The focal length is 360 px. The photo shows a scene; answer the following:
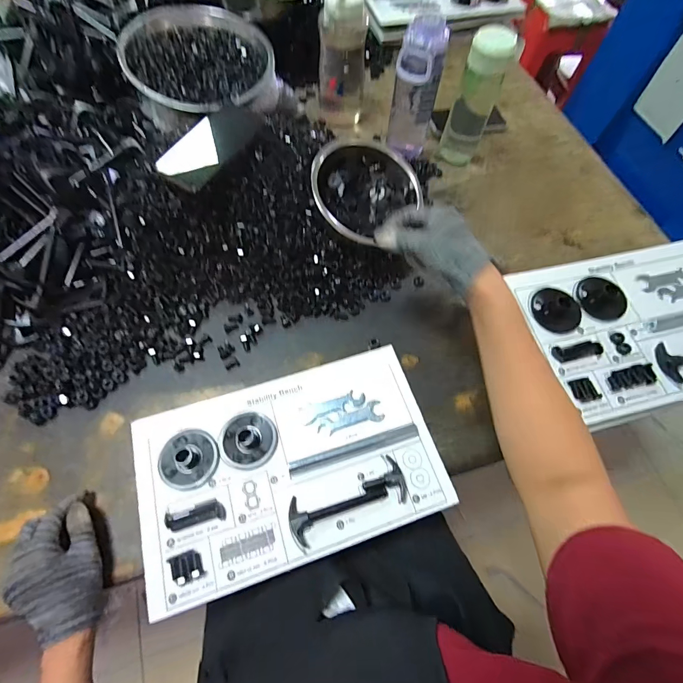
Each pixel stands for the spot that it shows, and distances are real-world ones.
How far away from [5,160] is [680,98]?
6.259ft

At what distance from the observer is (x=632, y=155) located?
1.48 metres

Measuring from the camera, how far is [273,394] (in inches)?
19.79

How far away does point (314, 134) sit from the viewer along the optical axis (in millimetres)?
623

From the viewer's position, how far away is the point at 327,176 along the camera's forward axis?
557mm

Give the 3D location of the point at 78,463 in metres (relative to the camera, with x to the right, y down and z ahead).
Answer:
(-0.340, 0.158, 0.470)

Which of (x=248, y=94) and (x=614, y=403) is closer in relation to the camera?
(x=614, y=403)

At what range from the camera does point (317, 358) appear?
539 millimetres

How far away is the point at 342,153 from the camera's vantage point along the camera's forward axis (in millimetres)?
572

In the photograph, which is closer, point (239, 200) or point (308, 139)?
point (239, 200)

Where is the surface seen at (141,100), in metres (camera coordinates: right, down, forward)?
(-0.380, -0.457, 0.688)

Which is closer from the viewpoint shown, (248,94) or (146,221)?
(146,221)

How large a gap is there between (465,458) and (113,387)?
492mm

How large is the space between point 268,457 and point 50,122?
61.8cm

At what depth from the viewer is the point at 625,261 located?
0.56 m

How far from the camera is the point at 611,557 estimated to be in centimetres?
24.0

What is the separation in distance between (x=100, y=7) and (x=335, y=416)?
87.5 cm

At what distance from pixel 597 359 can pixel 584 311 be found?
0.07 meters

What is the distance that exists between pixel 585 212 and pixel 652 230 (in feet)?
0.36

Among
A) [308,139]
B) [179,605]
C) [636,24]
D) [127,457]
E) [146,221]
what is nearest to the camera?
[179,605]

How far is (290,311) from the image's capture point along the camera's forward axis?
560 millimetres

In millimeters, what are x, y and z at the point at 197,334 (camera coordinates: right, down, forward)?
(-214, -10, 537)

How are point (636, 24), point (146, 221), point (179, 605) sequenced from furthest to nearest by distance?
point (636, 24) > point (146, 221) > point (179, 605)
